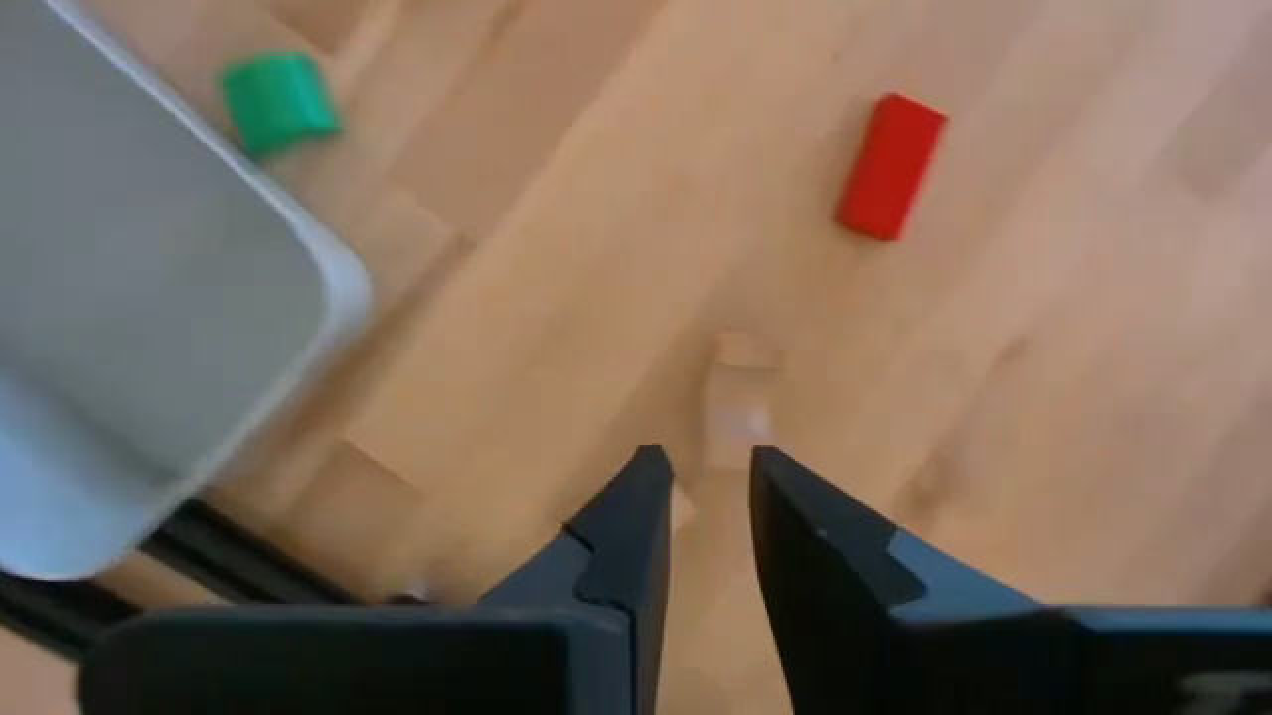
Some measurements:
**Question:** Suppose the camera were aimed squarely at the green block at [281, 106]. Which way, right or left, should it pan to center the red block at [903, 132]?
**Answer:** right

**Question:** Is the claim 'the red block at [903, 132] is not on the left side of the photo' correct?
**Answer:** yes

